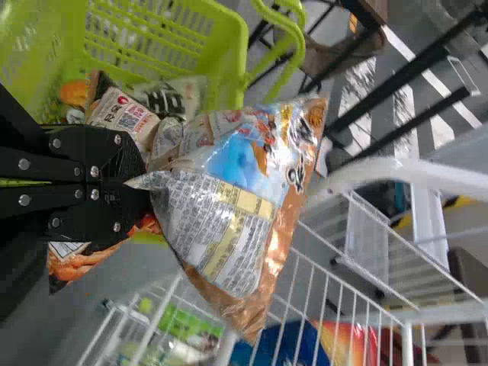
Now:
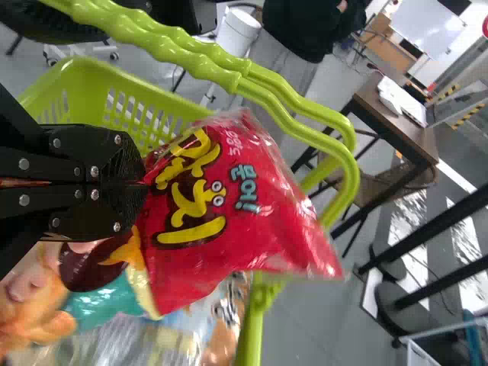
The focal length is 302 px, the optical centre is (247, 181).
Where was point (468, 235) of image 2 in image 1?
[407, 106]
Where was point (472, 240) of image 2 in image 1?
[410, 110]
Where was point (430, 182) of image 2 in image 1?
[378, 50]
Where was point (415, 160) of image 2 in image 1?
[367, 23]
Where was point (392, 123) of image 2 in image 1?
out of view
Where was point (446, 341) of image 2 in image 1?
[379, 191]
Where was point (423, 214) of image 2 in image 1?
[371, 88]
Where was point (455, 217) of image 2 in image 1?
[397, 83]
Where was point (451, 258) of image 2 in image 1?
[391, 126]
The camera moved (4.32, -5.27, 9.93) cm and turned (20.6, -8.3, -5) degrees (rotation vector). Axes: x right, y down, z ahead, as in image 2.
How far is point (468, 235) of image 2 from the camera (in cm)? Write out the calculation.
In image 1: (407, 106)
Lens distortion: small
With the camera's turn undone = (407, 106) rotated by (-20.6, 8.3, 5) degrees = (467, 232)
Parallax in y = 232 - 235 = -3 px, too small to triangulate
Depth by eye ~ 318.4 cm
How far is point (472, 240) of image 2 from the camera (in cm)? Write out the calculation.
In image 1: (410, 110)
Lens distortion: small
With the camera's turn undone = (410, 110) rotated by (-20.6, 8.3, 5) degrees = (471, 236)
Parallax in y = 236 - 240 = -4 px, too small to triangulate
Depth by eye ~ 316.0 cm
